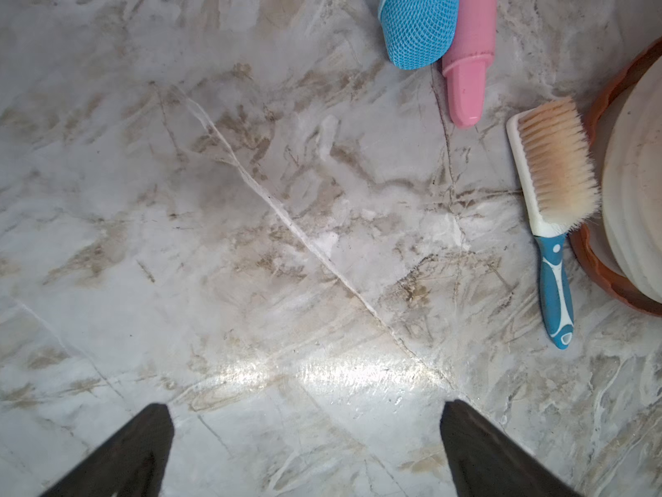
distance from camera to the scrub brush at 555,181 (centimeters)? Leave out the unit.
22.7

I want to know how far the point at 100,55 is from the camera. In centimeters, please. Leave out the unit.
17.1

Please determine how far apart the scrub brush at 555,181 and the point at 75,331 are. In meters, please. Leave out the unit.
0.362

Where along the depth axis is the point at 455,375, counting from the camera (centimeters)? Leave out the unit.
24.6

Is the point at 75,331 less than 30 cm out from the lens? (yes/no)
Yes.

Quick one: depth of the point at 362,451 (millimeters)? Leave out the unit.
232

